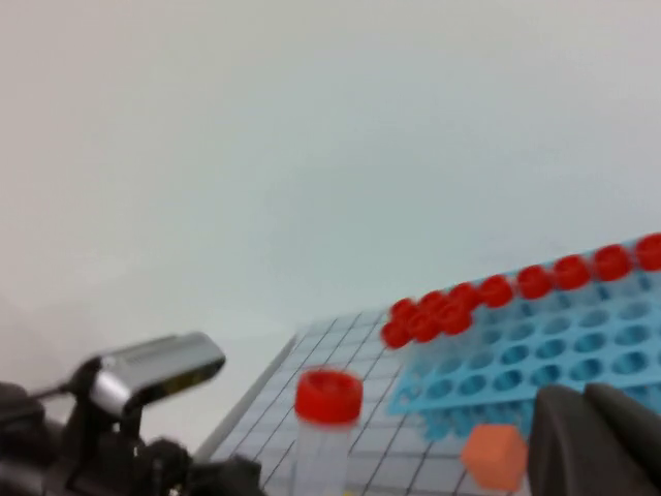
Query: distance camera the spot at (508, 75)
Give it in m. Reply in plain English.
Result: Looking through the camera, the spot at (508, 75) is about 0.608 m away.
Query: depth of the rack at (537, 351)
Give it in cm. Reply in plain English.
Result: From where the picture was taken, the rack at (537, 351) is about 52.1 cm away.
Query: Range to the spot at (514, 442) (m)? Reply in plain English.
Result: The spot at (514, 442) appears at a camera distance of 0.481 m.
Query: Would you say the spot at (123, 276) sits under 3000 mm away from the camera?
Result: Yep.
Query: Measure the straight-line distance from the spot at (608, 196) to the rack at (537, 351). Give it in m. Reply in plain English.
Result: The spot at (608, 196) and the rack at (537, 351) are 0.206 m apart.
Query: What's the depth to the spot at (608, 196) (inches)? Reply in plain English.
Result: From where the picture was taken, the spot at (608, 196) is about 24.8 in away.
